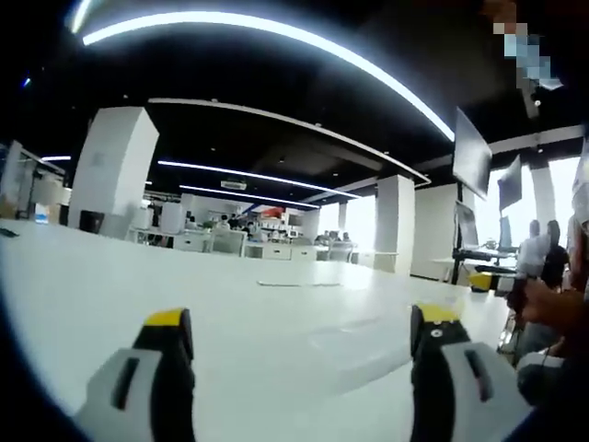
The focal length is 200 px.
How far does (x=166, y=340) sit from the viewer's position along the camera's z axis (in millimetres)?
60

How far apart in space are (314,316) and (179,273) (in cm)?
44.9

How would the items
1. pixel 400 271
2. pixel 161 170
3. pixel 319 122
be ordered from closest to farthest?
pixel 319 122
pixel 400 271
pixel 161 170

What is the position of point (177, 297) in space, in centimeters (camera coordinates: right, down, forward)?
(-26.3, 16.8, 33.8)

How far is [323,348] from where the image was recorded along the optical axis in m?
0.238

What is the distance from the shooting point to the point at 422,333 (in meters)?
0.067

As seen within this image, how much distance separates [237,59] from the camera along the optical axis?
1.707m

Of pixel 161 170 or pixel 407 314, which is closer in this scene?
pixel 407 314

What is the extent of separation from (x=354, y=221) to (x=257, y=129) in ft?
12.407

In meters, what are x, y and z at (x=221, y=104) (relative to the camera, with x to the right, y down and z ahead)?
(-1.096, -1.654, 2.252)

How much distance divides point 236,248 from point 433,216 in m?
4.886

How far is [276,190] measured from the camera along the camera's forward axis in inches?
222.60

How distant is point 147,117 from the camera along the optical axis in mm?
2157

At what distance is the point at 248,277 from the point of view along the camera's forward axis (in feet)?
2.185

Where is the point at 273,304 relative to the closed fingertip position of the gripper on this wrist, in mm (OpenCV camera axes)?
(-54, 144, 295)

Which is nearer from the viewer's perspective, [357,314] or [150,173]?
[357,314]

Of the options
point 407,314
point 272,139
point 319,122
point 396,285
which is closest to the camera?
point 407,314

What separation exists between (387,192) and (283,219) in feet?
9.577

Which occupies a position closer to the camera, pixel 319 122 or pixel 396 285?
pixel 396 285

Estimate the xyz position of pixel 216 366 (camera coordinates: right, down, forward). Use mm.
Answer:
(-94, 169, 161)

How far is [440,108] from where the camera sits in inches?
76.06

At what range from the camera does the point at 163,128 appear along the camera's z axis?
9.521ft

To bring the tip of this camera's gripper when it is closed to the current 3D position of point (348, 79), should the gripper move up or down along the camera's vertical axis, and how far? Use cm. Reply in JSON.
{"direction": "up", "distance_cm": 190.9}

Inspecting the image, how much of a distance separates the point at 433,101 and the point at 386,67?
3.056 ft

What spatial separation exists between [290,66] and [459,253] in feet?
8.431

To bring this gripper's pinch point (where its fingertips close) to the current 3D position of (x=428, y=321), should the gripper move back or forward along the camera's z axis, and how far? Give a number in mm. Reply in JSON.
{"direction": "back", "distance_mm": 52}

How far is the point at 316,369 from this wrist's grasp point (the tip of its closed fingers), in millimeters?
147
